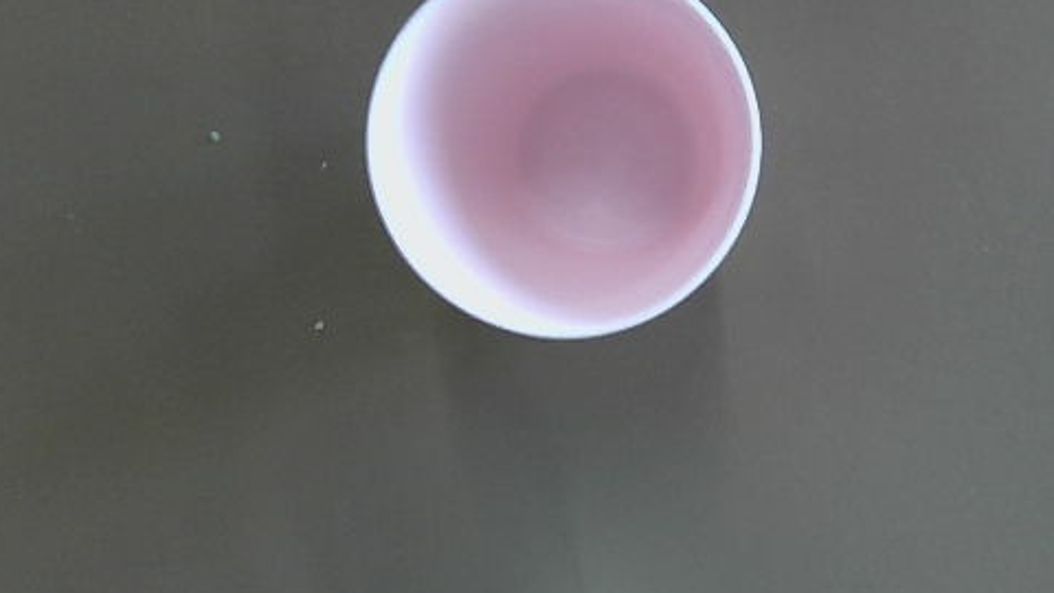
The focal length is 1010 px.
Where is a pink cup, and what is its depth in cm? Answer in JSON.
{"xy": [563, 128], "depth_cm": 27.7}
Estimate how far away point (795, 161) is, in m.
0.276
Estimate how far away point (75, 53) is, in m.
0.287
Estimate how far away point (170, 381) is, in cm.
28.9
